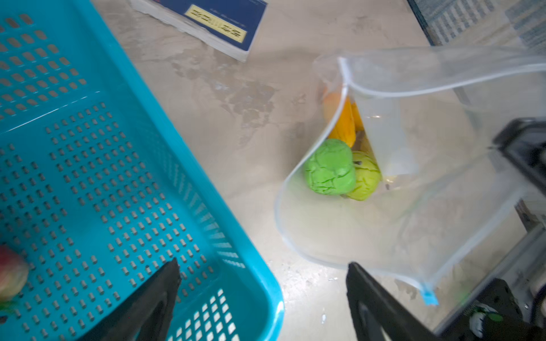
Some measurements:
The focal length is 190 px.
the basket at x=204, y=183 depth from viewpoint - 6.4 in.
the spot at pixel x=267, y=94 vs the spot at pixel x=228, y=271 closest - The spot at pixel x=228, y=271.
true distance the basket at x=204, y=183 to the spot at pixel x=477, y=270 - 20.4 in.
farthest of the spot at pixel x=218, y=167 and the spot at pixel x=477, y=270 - The spot at pixel x=477, y=270.
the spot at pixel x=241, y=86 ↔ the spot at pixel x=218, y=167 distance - 5.1 in.
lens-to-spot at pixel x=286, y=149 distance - 12.1 in.
